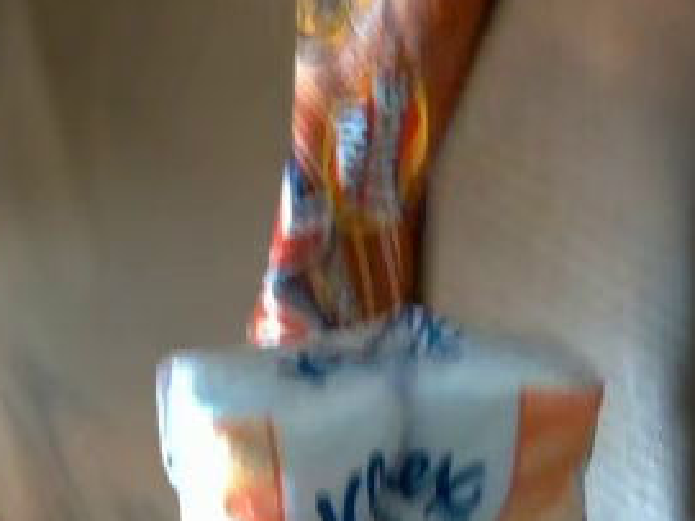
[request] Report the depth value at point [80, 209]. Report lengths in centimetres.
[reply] 29.8 cm
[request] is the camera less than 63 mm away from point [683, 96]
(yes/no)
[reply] No
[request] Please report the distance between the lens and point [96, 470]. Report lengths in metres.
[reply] 0.335 m
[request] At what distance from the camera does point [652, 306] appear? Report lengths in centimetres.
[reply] 13.6 cm
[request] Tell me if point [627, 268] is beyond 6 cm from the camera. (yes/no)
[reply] Yes
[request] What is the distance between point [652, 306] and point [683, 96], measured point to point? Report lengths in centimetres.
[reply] 3.2 cm
